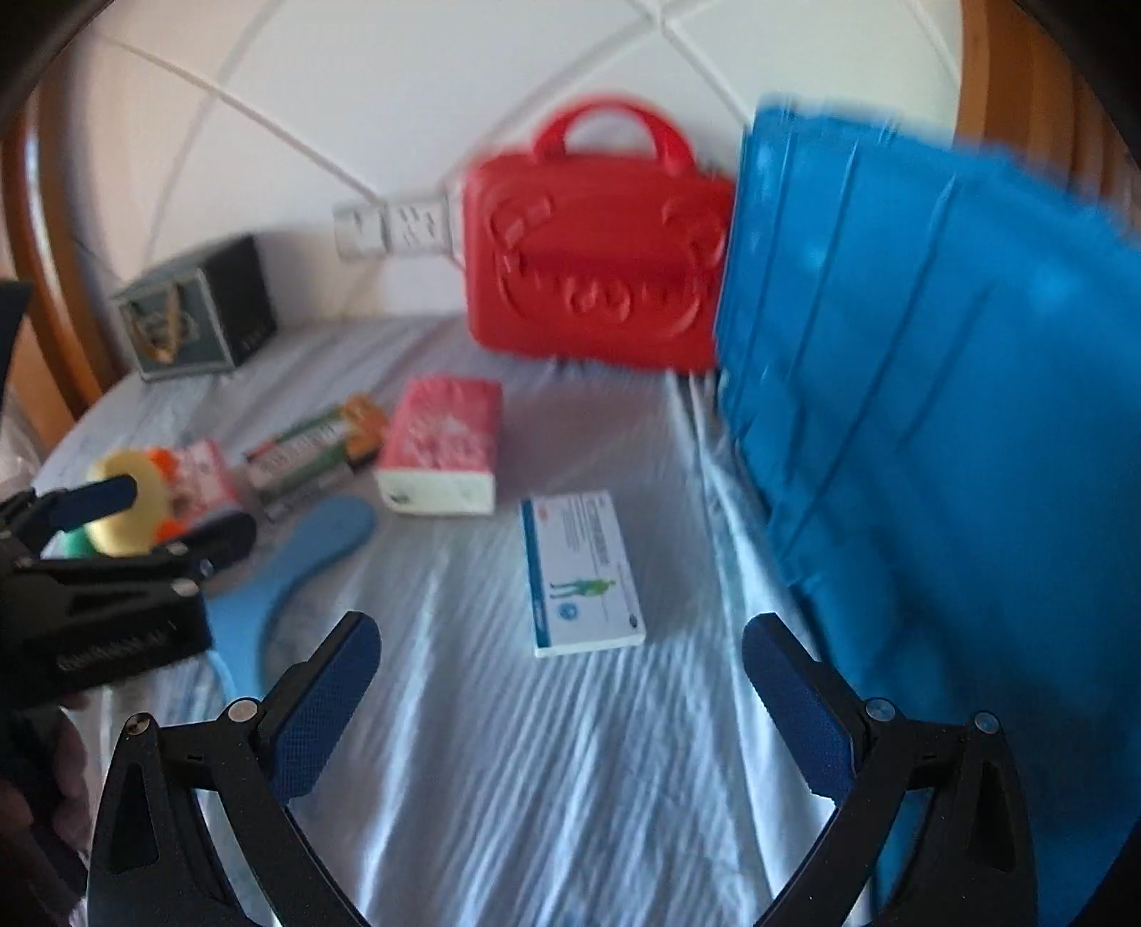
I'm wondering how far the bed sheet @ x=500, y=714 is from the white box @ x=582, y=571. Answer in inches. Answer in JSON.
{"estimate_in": 4.1}
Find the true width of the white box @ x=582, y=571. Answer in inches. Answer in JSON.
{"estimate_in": 2.6}
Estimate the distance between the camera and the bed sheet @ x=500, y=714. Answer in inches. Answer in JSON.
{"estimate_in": 9.1}
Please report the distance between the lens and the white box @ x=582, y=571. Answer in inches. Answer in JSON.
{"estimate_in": 11.1}
